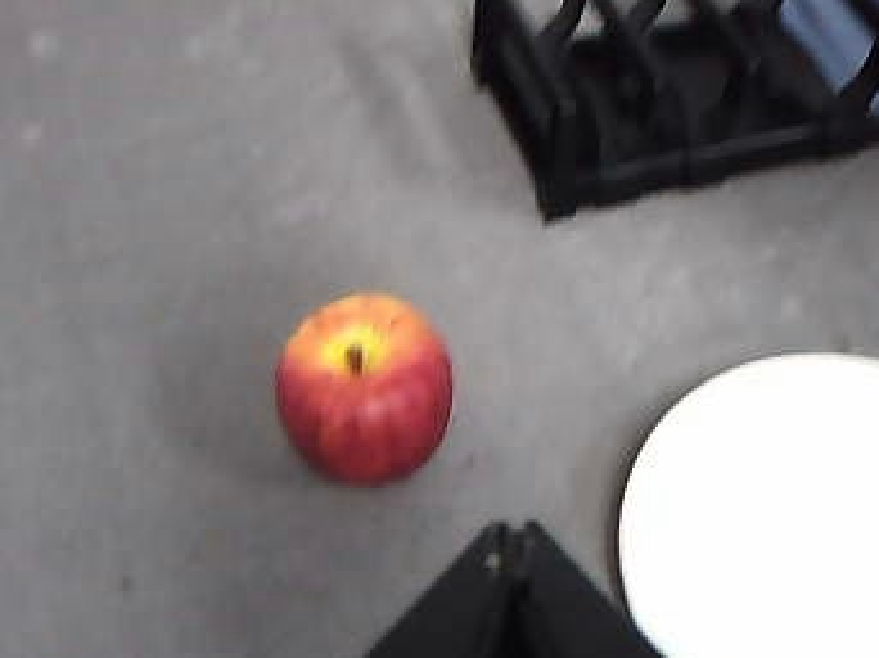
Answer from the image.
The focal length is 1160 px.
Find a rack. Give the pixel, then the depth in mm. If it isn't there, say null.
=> (674, 122), 605 millimeters
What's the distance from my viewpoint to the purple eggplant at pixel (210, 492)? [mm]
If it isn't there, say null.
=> null
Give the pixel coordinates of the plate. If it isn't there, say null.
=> (877, 569)
